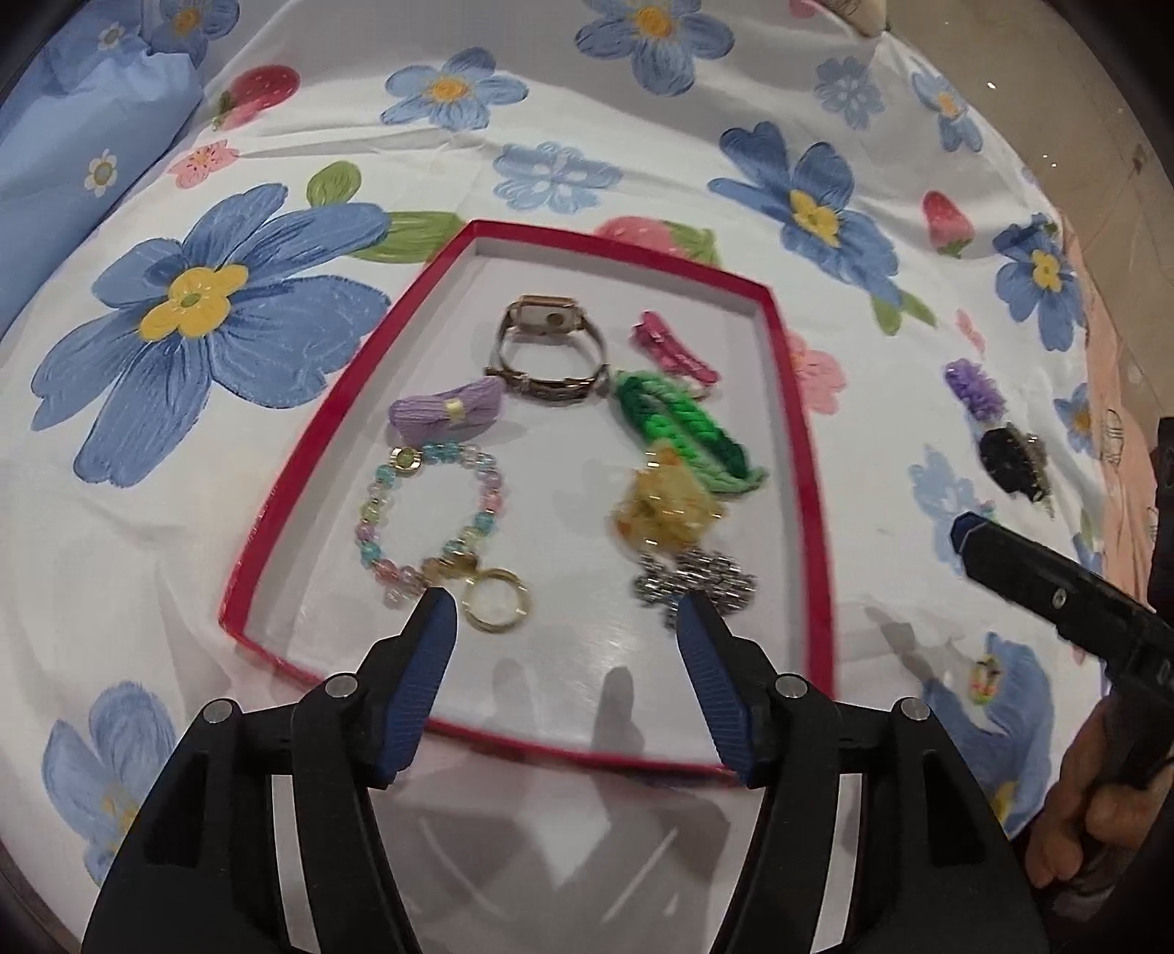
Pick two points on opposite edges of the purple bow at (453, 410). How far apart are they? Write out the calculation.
True size ~ 4.9 cm
Opposite edges: (394, 426), (501, 398)
Apparent size = sqrt((501 - 394)**2 + (426 - 398)**2) = 111 px
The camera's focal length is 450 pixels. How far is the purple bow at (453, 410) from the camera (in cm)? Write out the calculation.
Distance from the camera = focal length * true size / apparent size = 450 * 4.9 / 111 = 19.9 cm
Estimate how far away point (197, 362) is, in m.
0.182
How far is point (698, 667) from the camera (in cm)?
9.6
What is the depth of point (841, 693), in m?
0.152
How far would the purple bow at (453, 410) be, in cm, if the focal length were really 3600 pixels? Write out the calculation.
Distance from the camera = focal length * true size / apparent size = 3600 * 4.9 / 111 = 158.9 cm
